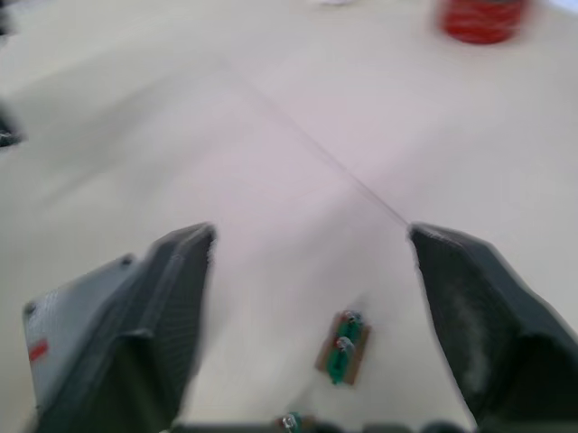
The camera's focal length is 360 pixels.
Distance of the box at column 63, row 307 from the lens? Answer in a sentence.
The estimated depth of the box at column 63, row 307 from the camera is 0.214 metres.
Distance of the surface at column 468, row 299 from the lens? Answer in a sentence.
The estimated depth of the surface at column 468, row 299 from the camera is 0.071 metres.
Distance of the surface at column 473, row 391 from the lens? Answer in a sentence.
The estimated depth of the surface at column 473, row 391 from the camera is 0.070 metres.
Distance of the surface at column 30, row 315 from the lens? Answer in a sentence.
The estimated depth of the surface at column 30, row 315 from the camera is 0.211 metres.
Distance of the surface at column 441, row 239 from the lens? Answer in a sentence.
The estimated depth of the surface at column 441, row 239 from the camera is 0.084 metres.
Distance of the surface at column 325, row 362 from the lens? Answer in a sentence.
The estimated depth of the surface at column 325, row 362 from the camera is 0.231 metres.
